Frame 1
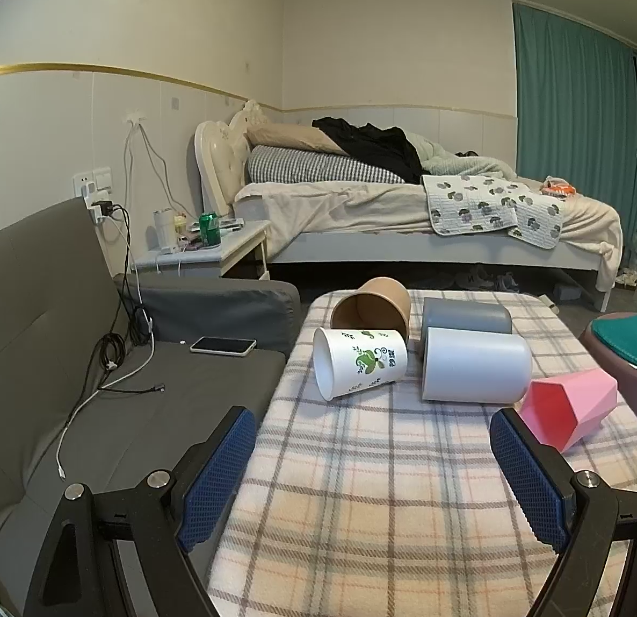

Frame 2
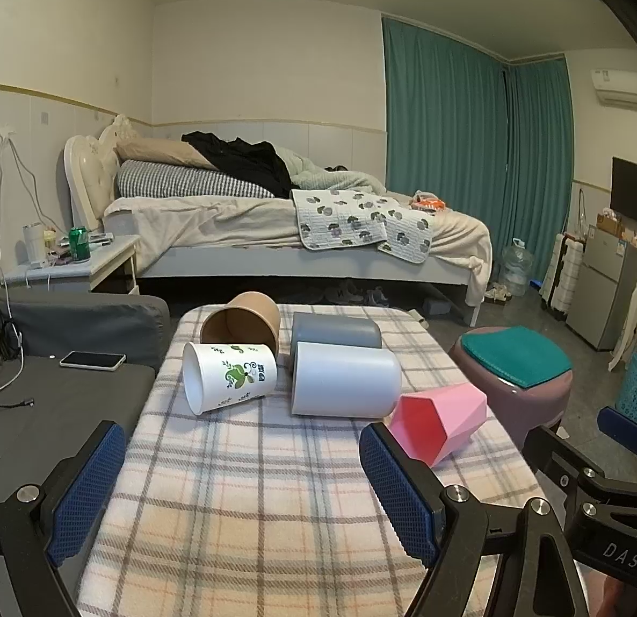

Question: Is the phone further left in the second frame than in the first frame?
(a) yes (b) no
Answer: (a) yes

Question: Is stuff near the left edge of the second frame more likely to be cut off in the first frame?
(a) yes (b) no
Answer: (b) no

